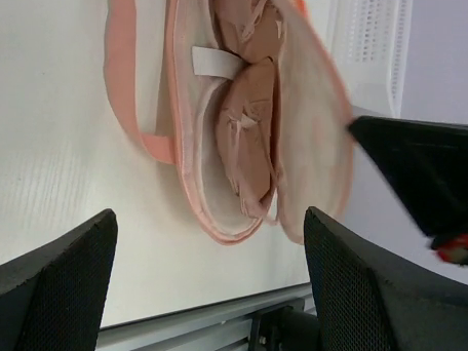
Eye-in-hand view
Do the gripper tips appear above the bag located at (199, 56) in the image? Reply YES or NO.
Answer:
NO
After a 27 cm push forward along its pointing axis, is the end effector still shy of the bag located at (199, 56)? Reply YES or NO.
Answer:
NO
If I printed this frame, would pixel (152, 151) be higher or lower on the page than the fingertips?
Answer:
higher
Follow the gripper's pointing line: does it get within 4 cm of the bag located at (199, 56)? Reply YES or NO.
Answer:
NO
